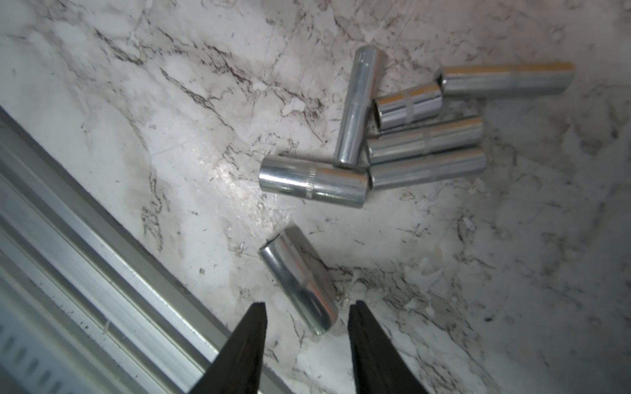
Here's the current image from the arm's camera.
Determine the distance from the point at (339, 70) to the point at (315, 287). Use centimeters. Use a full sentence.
The point at (315, 287) lies at a distance from the point at (339, 70) of about 9.9 cm.

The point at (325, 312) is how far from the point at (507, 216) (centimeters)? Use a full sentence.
The distance from the point at (507, 216) to the point at (325, 312) is 9.8 cm.

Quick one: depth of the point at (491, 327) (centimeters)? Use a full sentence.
The point at (491, 327) is at a depth of 11.3 cm.

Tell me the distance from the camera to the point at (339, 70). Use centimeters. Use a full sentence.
In camera coordinates, the point at (339, 70) has a depth of 10.7 cm.

